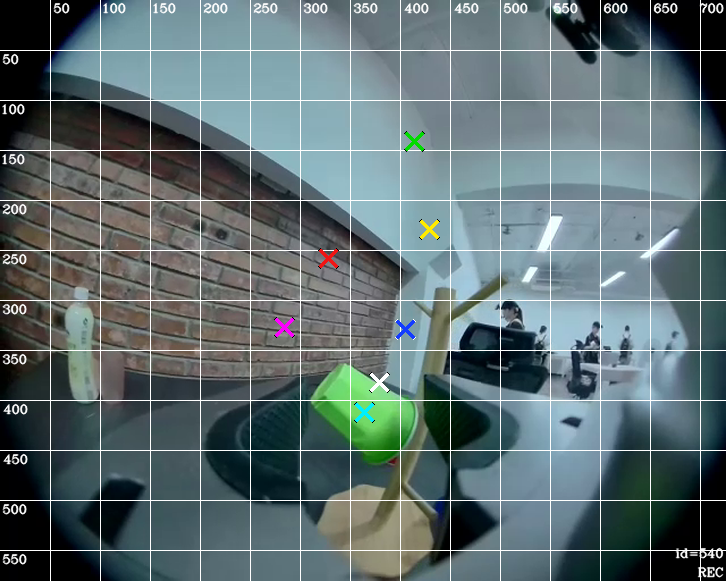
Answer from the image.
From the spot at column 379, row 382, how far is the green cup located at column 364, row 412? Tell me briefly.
Just about 719 mm.
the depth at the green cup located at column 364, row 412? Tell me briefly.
119 mm or so.
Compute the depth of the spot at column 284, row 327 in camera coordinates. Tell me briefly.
595 mm, roughly.
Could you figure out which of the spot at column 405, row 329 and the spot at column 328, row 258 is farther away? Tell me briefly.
That would be the spot at column 405, row 329.
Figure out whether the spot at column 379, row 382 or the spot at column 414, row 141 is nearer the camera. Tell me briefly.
The spot at column 379, row 382 is closest.
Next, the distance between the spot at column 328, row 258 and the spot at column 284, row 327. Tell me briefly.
Best guess: 346 mm.
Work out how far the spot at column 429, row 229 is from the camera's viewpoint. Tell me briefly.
Estimated at 1181 mm.
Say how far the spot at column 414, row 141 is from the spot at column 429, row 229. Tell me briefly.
My estimate is 765 mm.
